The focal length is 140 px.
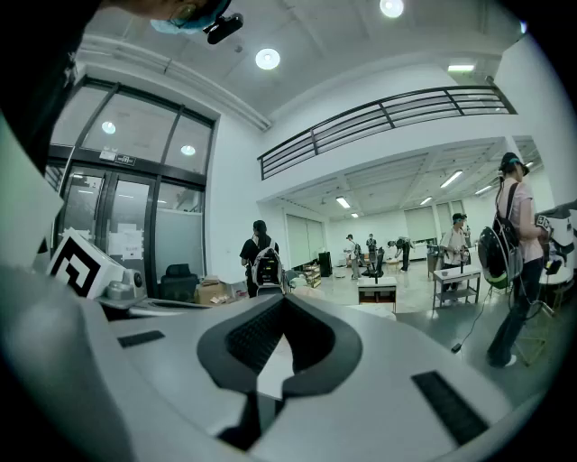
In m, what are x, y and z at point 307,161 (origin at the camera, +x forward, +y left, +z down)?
(2.569, -0.437, -1.348)

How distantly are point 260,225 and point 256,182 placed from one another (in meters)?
2.021

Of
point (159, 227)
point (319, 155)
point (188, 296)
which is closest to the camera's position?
point (188, 296)

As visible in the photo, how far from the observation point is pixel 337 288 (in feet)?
13.099

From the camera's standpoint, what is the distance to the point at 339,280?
483.2 cm

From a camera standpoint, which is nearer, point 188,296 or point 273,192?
point 188,296

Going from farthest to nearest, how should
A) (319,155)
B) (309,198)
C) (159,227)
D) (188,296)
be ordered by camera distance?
(309,198) > (319,155) > (159,227) > (188,296)

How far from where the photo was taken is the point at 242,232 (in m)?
2.901

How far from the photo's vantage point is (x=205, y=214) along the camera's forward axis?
2443mm

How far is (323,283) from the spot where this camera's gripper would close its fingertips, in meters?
5.133

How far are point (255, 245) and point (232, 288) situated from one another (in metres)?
0.905

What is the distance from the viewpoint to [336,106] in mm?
2326

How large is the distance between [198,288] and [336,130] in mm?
3822

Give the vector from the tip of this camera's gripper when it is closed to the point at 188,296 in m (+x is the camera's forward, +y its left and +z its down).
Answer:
(1.263, 1.192, 0.792)

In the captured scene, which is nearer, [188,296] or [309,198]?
[188,296]

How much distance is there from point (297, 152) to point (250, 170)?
125.4cm

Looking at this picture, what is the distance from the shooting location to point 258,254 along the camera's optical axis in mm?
1642

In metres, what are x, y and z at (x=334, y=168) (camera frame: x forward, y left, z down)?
(2.286, -0.868, -1.083)

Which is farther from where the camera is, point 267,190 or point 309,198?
point 309,198

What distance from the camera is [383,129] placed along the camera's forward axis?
1.893 m

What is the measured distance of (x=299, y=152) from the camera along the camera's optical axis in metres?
2.892

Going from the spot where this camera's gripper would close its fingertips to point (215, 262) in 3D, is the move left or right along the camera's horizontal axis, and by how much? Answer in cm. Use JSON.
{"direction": "left", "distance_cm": 129.2}

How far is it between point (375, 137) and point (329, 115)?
1.227 meters

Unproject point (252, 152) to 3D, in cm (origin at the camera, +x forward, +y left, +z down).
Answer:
(340.4, 90.9, -205.1)

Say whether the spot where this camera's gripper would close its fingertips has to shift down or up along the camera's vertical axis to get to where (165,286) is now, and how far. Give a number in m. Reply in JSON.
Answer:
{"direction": "down", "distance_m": 0.709}

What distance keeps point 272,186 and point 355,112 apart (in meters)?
2.426

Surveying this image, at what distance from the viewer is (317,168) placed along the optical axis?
245.9cm
